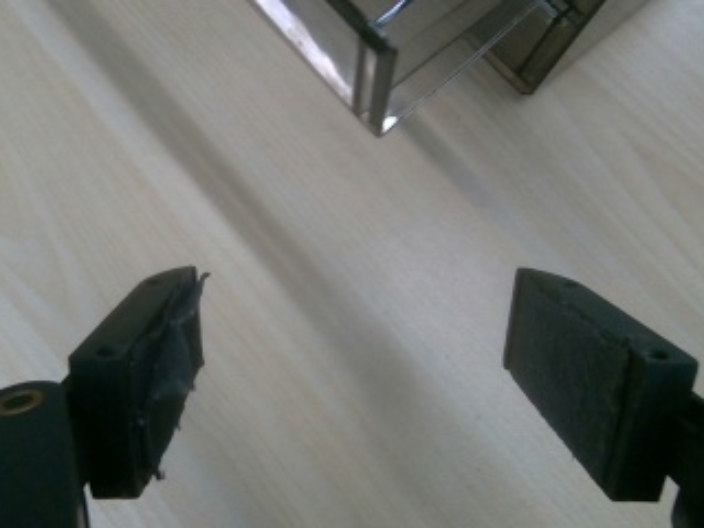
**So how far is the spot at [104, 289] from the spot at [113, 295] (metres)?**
0.004 m

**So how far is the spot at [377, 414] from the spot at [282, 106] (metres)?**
0.113 m

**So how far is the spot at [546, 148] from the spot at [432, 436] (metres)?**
0.110 m

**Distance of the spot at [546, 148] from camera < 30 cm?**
yes

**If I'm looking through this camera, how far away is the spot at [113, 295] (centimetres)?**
15.4 cm

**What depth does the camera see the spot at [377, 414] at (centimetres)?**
15.5 cm

